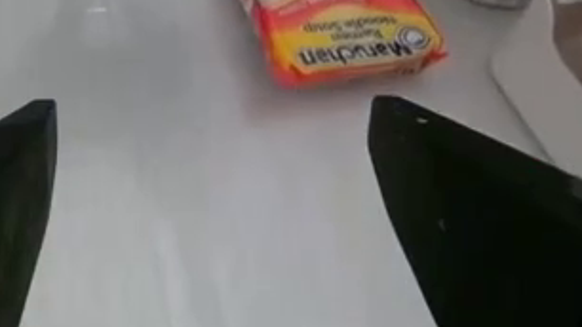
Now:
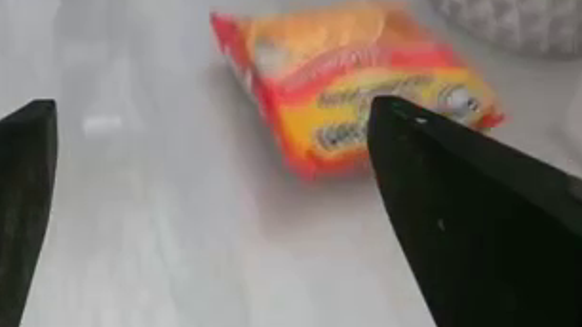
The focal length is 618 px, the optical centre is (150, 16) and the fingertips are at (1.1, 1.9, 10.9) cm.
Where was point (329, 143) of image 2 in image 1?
[309, 60]
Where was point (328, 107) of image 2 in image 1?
[311, 32]
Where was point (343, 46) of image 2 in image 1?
out of view
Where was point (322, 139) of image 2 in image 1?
[303, 57]
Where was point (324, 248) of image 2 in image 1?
[297, 144]
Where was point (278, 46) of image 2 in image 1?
out of view
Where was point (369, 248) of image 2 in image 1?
[339, 150]
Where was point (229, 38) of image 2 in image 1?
out of view
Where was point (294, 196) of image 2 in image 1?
[276, 99]
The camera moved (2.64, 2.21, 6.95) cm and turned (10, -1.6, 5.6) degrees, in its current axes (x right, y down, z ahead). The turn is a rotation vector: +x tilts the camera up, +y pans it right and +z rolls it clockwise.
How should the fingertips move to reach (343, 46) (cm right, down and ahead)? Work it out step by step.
Same point in image 1: out of view, so can't triangulate
Estimated depth ≈ 35.7 cm
Right of the camera = (x − centre x) × depth / focal length = (343 − 150) × 35.7 / 618 = 11.1 cm
Down from the camera = (y − centre y) × depth / focal length = (46 − 16) × 35.7 / 618 = 1.7 cm
From the fingertips = (right, down, depth) − fingertips = (11.1, 1.7, 35.7) − (1.1, 1.9, 10.9) = (10.0, -0.2, 24.8) cm
If I closed now, would that point be between the fingertips? no
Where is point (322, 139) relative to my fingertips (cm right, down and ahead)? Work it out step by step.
Same point in image 1: (303, 57)
Lens distortion: small, but the point shifts too little to triangulate reliably
Estimated depth ≈ 30.2 cm
Right of the camera = (x − centre x) × depth / focal length = (322 − 150) × 30.2 / 618 = 8.4 cm
Down from the camera = (y − centre y) × depth / focal length = (139 − 16) × 30.2 / 618 = 6.0 cm
From the fingertips = (right, down, depth) − fingertips = (8.4, 6.0, 30.2) − (1.1, 1.9, 10.9) = (7.3, 4.1, 19.3) cm
If I closed now, would that point be between the fingertips? no
